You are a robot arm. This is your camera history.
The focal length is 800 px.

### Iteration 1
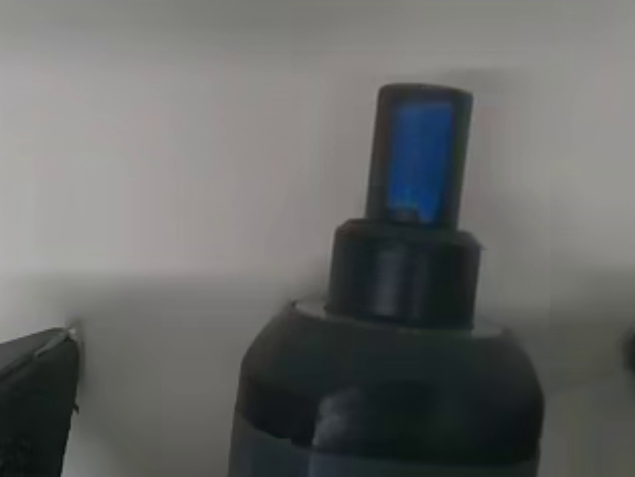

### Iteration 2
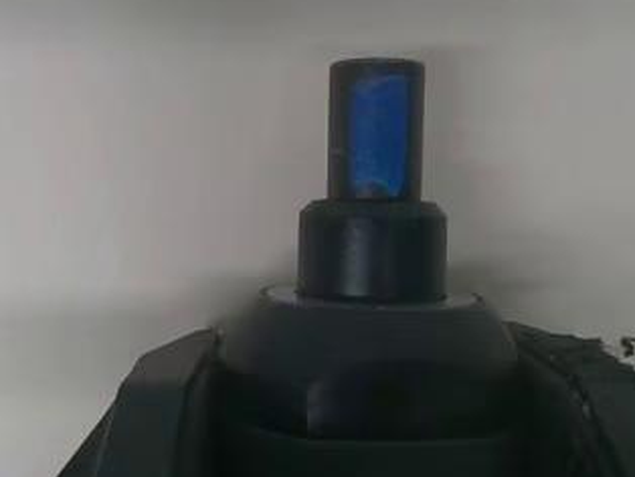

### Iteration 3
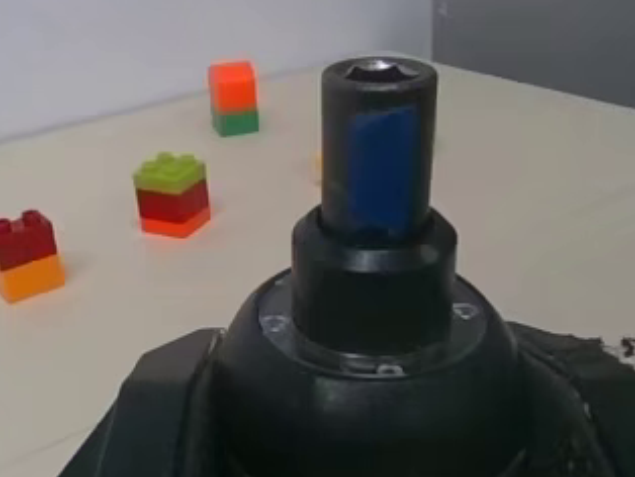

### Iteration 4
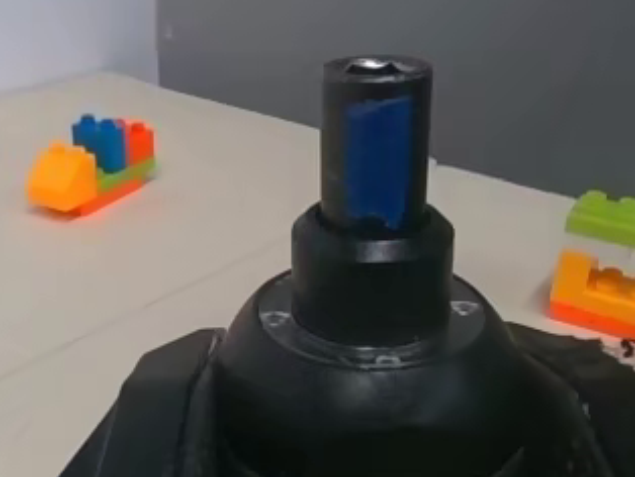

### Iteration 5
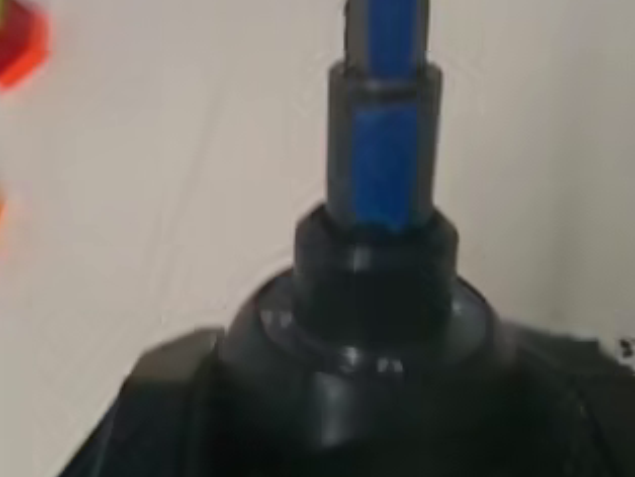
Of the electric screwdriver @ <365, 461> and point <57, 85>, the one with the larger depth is point <57, 85>.
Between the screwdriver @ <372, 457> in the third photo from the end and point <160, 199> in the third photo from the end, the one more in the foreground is the screwdriver @ <372, 457> in the third photo from the end.
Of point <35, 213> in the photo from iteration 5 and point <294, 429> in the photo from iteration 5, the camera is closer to point <294, 429> in the photo from iteration 5.
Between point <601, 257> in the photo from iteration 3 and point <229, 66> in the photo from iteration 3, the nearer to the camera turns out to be point <601, 257> in the photo from iteration 3.
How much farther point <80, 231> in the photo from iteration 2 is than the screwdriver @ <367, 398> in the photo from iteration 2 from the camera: 2.8 centimeters.
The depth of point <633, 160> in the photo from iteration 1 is 10.6 centimeters.
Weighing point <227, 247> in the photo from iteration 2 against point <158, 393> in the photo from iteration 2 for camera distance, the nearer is point <158, 393> in the photo from iteration 2.
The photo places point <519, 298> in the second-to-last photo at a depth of 40.5 centimeters.
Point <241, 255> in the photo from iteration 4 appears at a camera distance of 43.4 centimeters.
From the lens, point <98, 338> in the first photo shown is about 10.8 centimeters away.
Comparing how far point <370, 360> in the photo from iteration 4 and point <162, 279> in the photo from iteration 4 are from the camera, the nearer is point <370, 360> in the photo from iteration 4.
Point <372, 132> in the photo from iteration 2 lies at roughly 9.6 centimeters from the camera.
